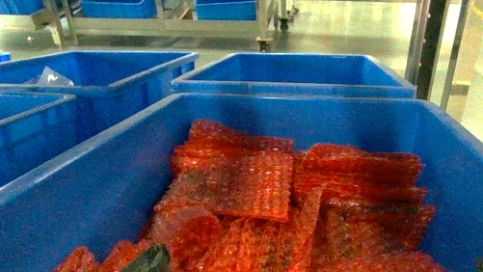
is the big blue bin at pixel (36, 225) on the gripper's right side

No

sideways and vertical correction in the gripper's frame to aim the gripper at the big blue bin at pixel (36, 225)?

Shift 181 mm left and 95 mm down.

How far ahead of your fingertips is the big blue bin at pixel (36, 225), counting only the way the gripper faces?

It's 128 mm.

